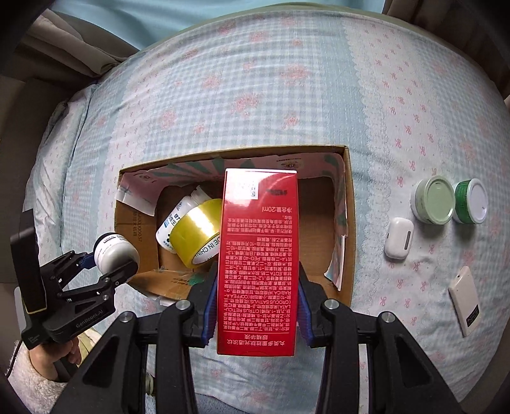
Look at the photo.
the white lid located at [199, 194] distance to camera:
23.5 centimetres.
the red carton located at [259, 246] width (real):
3.8 centimetres.
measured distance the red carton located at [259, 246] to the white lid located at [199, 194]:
16.2 centimetres.
